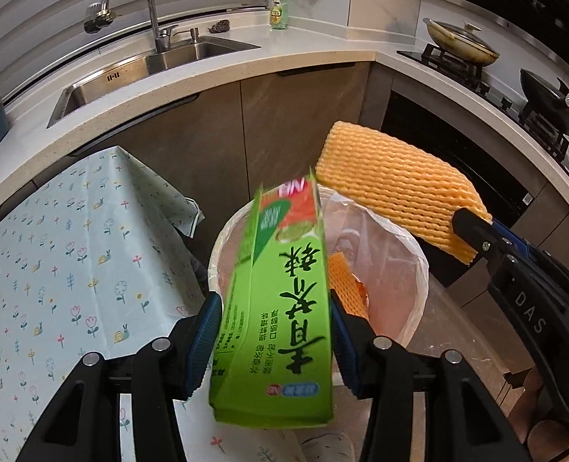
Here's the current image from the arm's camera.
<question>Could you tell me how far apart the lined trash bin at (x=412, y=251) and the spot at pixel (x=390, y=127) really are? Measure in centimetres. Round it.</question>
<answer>The distance is about 69 centimetres.</answer>
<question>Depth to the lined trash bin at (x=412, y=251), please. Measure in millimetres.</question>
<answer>The camera is 281 millimetres from the lined trash bin at (x=412, y=251).</answer>
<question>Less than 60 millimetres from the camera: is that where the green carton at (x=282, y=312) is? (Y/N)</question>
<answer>N</answer>
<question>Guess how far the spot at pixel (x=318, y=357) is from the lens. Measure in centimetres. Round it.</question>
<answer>About 8 centimetres from the camera.</answer>
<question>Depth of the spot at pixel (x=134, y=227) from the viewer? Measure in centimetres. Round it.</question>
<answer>The spot at pixel (x=134, y=227) sits about 26 centimetres away.</answer>
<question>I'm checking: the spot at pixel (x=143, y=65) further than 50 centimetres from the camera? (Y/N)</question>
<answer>Y</answer>
